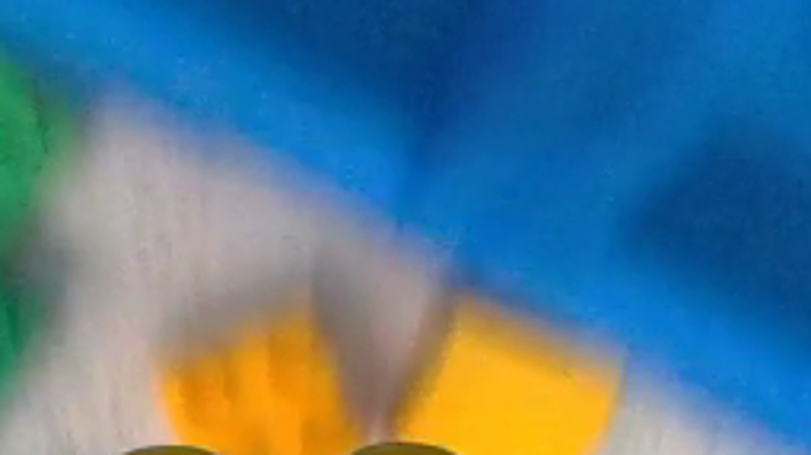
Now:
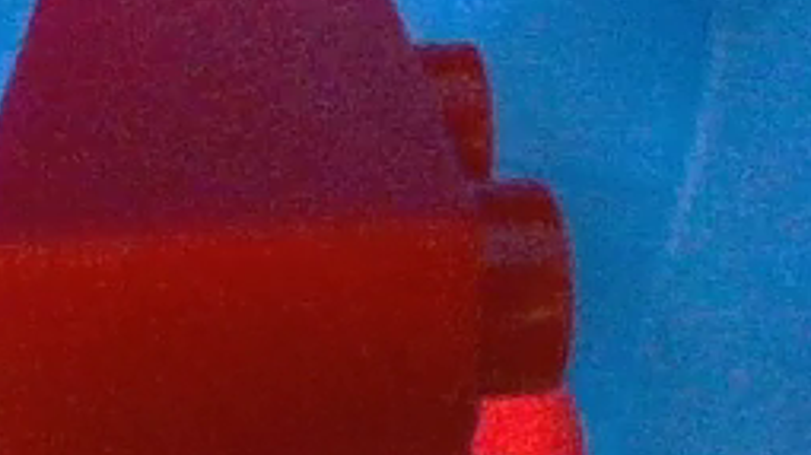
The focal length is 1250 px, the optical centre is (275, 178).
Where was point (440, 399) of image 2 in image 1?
on the gripper
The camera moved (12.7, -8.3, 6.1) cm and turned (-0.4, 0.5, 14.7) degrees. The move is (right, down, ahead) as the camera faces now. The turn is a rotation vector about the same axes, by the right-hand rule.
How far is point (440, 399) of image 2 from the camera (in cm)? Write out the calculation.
In image 1: it moves with the camera, so can't triangulate
Depth by eye ≈ 5.1 cm
